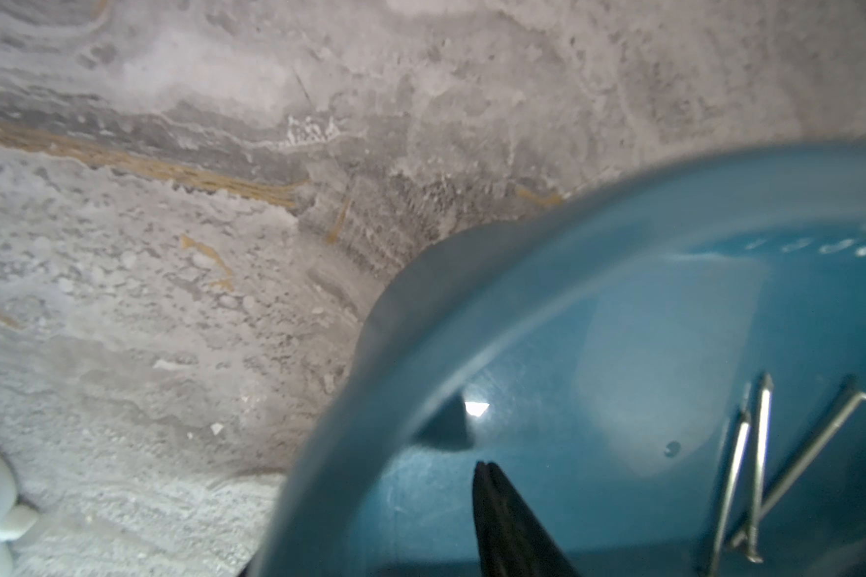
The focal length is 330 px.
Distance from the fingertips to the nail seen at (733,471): 12 cm.
